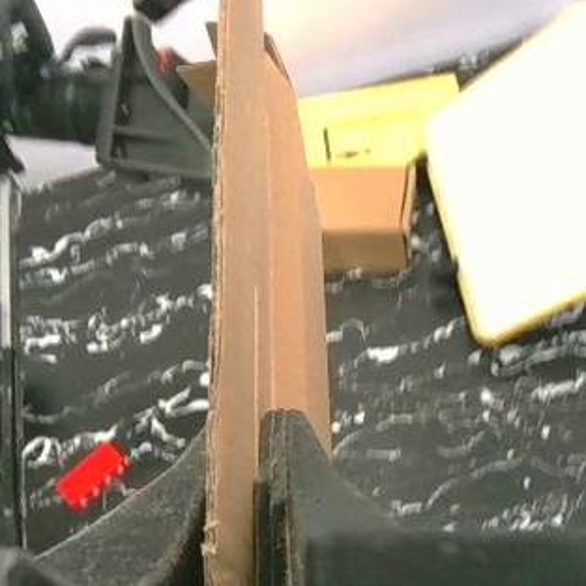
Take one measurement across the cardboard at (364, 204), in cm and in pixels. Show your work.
Actual size ≈ 10.4 cm
Opposite edges: (363, 167), (368, 270)
Size in the image = √((368 − 363)² + (270 − 167)²) = 103 px
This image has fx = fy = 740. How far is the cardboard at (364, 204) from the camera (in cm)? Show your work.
Distance = focal length × actual size / size in the image = 740 × 10.4 / 103 = 74.7 cm
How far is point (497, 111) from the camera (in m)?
0.721
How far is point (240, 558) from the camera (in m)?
0.089
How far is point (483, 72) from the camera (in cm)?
87.8
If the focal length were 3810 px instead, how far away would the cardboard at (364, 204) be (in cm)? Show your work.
Distance = focal length × actual size / size in the image = 3810 × 10.4 / 103 = 384.7 cm
